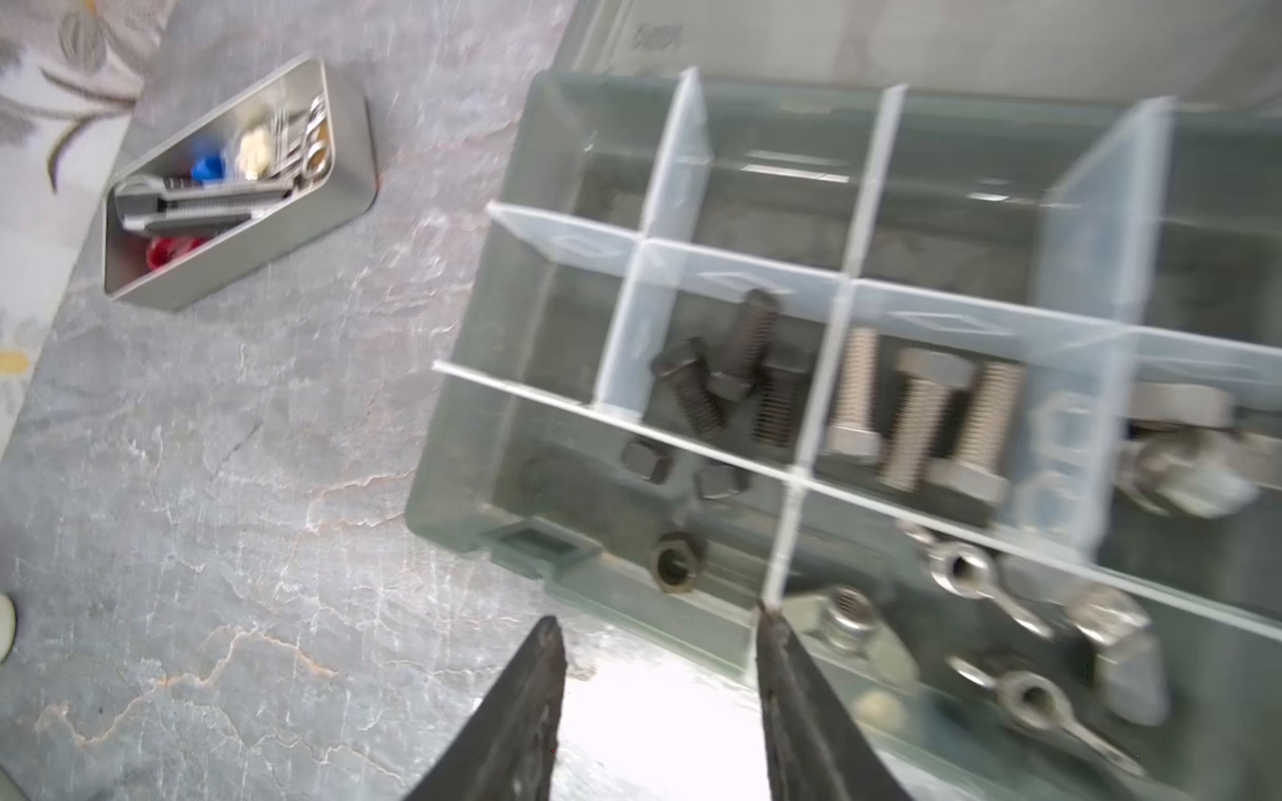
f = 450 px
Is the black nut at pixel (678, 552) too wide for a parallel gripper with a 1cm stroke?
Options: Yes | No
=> Yes
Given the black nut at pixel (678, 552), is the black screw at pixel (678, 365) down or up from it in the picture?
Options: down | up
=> up
